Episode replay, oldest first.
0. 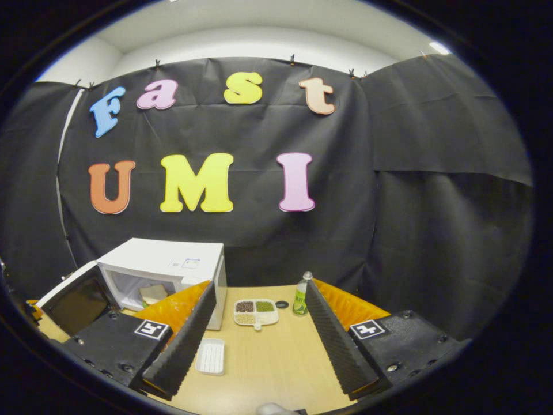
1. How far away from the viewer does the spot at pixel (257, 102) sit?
79.0cm
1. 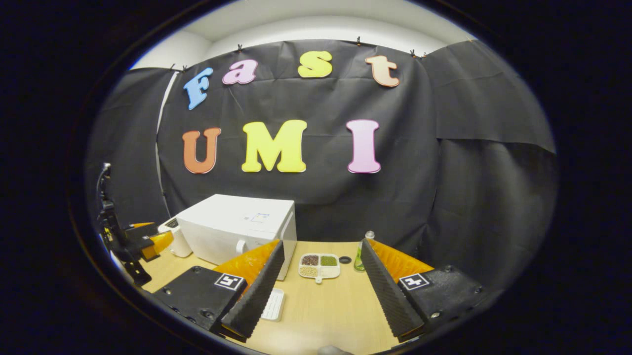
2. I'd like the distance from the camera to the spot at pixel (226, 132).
73.1cm
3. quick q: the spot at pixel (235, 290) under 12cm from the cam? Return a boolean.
True
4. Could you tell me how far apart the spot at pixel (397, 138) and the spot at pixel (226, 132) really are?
93.1cm
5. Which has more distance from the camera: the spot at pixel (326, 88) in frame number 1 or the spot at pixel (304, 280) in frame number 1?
The spot at pixel (326, 88) in frame number 1
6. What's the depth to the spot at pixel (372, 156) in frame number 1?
75.1cm
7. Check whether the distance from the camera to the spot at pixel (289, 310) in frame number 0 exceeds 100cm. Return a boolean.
False
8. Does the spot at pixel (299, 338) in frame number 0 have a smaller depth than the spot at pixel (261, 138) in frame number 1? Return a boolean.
True
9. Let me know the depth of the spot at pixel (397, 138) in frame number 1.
73.0cm
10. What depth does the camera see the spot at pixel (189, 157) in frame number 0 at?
75.4cm
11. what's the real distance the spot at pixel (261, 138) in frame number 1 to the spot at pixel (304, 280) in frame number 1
76.2cm
